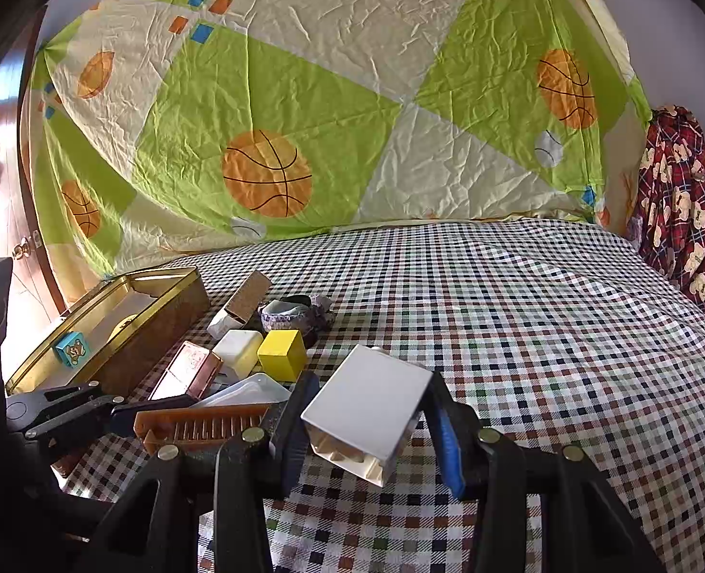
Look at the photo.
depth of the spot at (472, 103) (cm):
37.2
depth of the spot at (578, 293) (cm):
24.2
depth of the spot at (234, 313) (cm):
24.3
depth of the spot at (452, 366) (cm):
19.4
